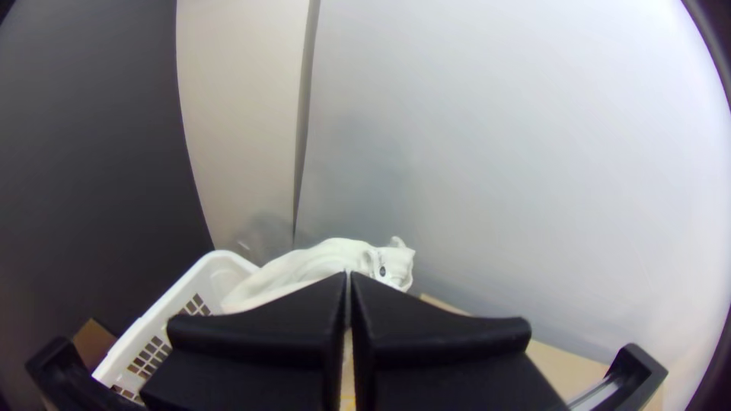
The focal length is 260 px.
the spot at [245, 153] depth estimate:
0.72 meters
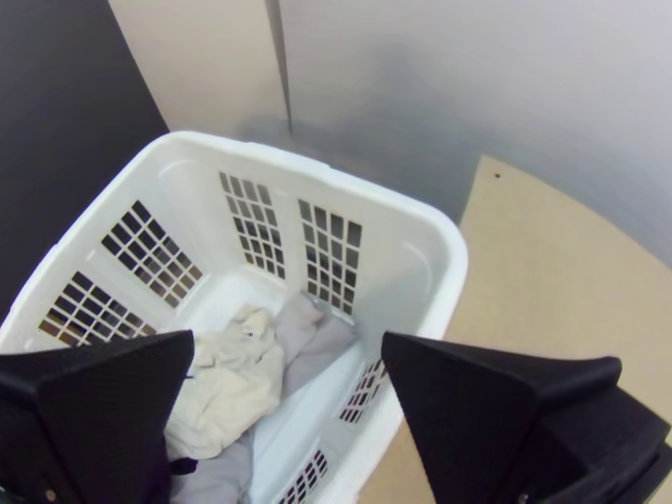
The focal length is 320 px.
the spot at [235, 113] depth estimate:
0.71 meters
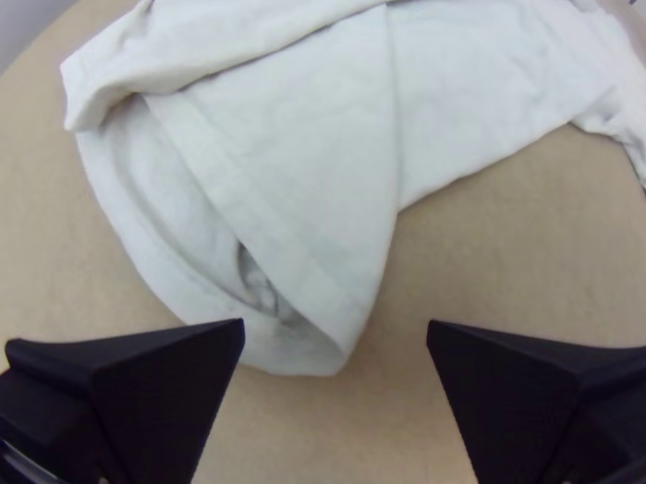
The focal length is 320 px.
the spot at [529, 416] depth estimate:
0.05 meters
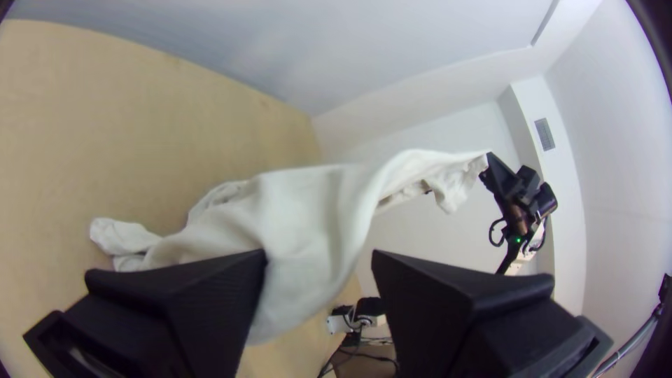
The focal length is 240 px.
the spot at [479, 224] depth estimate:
1.70 meters
